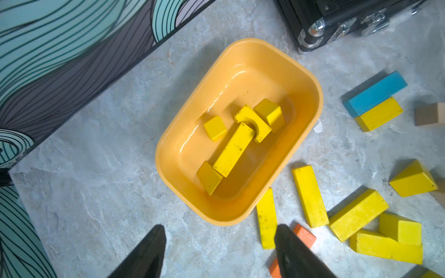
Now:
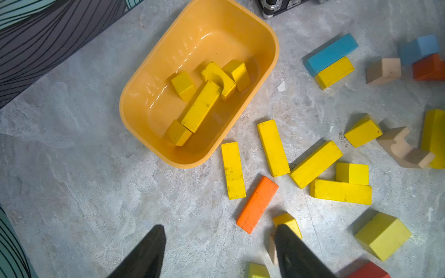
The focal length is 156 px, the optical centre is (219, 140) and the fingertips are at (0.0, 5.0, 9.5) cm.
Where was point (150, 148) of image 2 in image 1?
[181, 197]
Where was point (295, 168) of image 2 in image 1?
[334, 218]
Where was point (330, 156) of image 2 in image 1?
[374, 208]
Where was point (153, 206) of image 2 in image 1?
[183, 249]
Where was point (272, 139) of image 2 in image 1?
[310, 187]
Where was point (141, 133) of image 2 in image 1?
[172, 182]
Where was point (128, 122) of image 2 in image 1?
[162, 172]
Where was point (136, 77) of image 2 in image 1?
[174, 124]
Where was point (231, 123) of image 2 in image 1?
[271, 180]
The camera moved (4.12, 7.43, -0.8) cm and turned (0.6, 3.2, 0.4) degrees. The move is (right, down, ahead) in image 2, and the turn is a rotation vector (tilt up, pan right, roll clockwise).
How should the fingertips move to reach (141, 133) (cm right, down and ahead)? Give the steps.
In image 1: (172, 182)
Lens distortion: small
Without the rotation = (172, 182) rotated by (-0.6, -3.2, -0.4) degrees = (162, 185)
Disparity in y = 185 - 133 = 52 px
Pixels from centre = 185 - 140 = 45 px
Depth = (focal length · move down - pixels from centre · move ahead) / disparity = (156 · 7.43 - 45 · (-0.8)) / 52 = (1159.08 - (-36)) / 52 = 1195.08 / 52 = 23.0 cm
Right of the camera ≈ -11.6 cm
Down from the camera ≈ -1.0 cm
From the fingertips = (right, down, depth) - fingertips = (-11.6, -1.0, 23.0) - (0.0, 5.0, 9.5) = (-11.6, -6.0, 13.5) cm
Between the fingers? no
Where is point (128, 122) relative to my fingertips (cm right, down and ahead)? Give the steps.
In image 1: (162, 172)
Lens distortion: small
Without the rotation = (162, 172) rotated by (-0.6, -3.2, -0.4) degrees = (152, 175)
Disparity in y = 175 - 122 = 53 px
Pixels from centre = 175 - 140 = 35 px
Depth = (focal length · move down - pixels from centre · move ahead) / disparity = (156 · 7.43 - 35 · (-0.8)) / 53 = (1159.08 - (-28)) / 53 = 1187.08 / 53 = 22.4 cm
Right of the camera ≈ -13.0 cm
Down from the camera ≈ -2.4 cm
From the fingertips = (right, down, depth) - fingertips = (-13.0, -2.4, 22.4) - (0.0, 5.0, 9.5) = (-13.0, -7.4, 12.9) cm
Between the fingers? no
